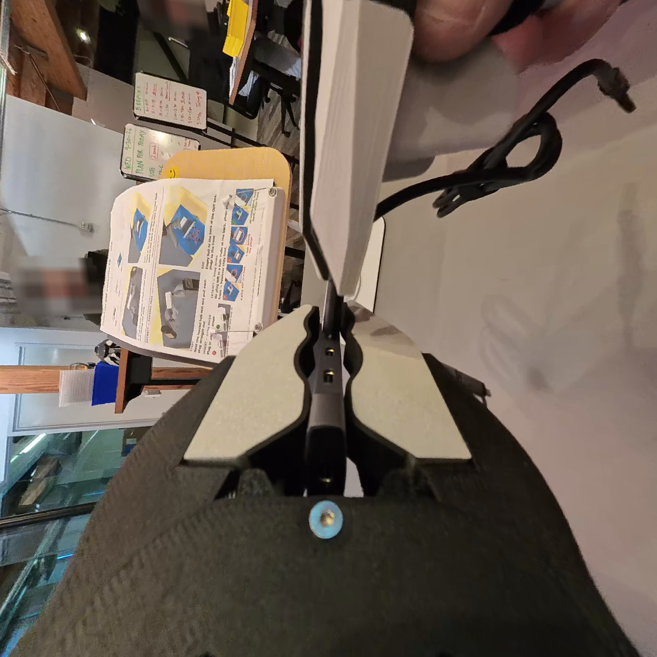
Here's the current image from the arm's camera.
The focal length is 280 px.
Measured in 3D, the distance from the spot at (416, 302) to the spot at (157, 160) is 60 inches.
Measured in 3D, the distance from the spot at (305, 178) to the spot at (272, 531) is 4 inches.
Measured in 3D, the distance from the spot at (513, 267) to the spot at (572, 185) is 3 inches.
